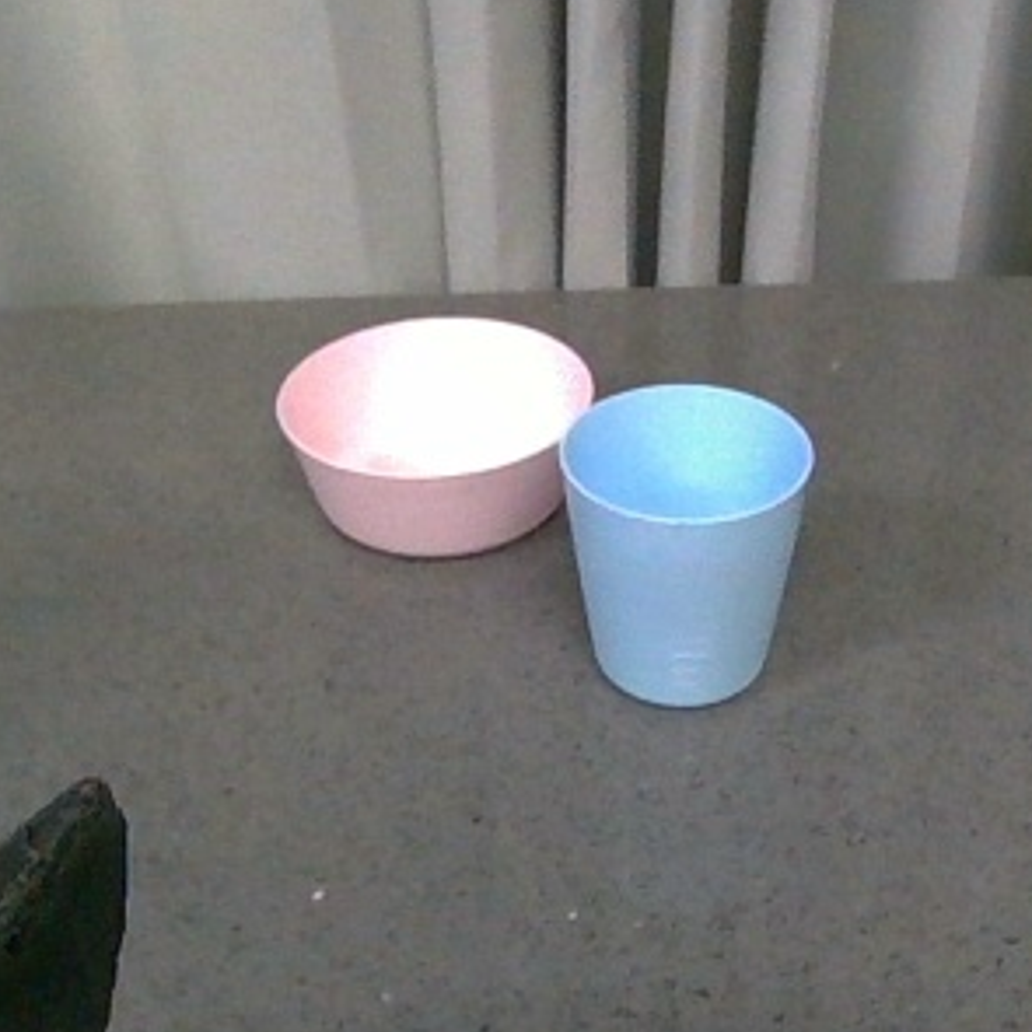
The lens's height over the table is 30 cm.
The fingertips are 23 cm off the table.
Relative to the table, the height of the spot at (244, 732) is 0 cm.
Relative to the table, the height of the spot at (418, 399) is 2 cm.
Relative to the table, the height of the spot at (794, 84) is 10 cm.
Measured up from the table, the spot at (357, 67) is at 12 cm.
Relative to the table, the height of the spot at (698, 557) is 7 cm.
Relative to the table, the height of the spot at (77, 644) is 0 cm.
